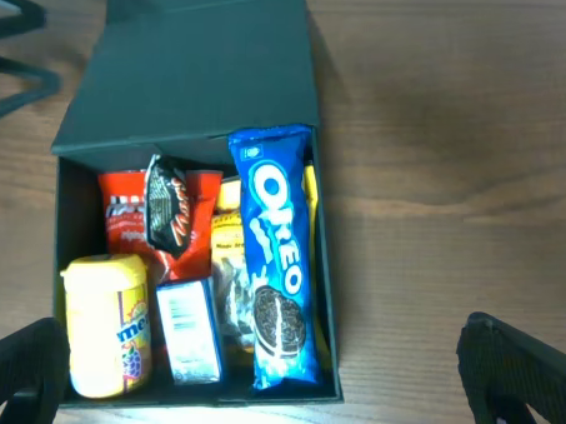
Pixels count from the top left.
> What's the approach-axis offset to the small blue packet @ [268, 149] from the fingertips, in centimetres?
About 19.0 centimetres
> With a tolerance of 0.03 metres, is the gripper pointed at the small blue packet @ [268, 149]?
Yes
